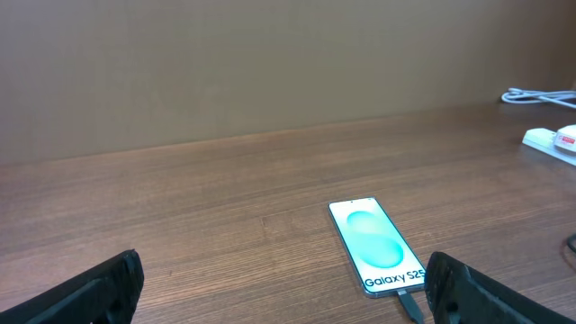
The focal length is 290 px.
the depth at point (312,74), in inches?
24.0 inches.
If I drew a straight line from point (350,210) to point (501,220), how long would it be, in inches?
7.6 inches.
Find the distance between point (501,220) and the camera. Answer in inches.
14.6 inches.
